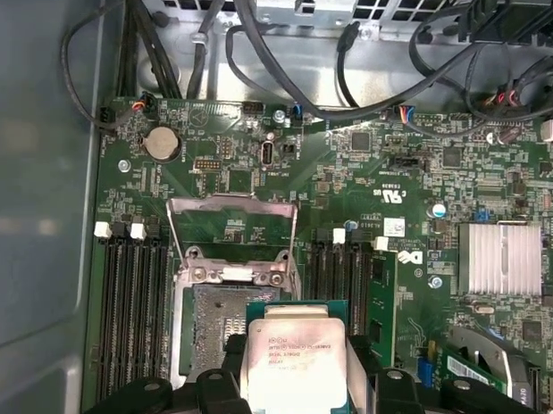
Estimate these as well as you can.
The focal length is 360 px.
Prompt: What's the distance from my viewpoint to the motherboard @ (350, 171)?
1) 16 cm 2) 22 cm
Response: 2

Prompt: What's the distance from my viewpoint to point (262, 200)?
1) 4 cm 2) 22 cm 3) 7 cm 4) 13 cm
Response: 2

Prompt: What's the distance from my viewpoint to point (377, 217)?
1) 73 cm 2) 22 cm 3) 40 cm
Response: 2

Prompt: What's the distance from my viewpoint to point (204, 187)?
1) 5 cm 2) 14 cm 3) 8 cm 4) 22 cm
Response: 4

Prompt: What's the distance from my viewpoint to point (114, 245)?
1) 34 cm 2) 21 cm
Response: 2

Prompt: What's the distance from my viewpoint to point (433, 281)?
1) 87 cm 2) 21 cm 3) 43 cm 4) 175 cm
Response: 2

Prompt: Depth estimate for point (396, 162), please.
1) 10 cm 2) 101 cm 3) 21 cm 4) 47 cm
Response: 3

